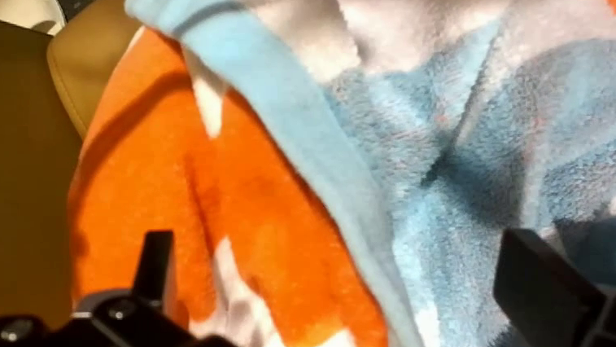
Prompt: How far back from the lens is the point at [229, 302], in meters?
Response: 0.227

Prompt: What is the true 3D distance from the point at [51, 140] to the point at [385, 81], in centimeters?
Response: 23.3

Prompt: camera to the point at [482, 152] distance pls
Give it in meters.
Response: 0.229

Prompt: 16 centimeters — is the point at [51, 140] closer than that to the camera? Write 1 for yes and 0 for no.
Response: 0

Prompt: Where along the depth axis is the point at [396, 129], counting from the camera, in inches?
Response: 8.9

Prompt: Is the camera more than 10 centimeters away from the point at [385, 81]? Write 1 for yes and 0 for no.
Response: 1

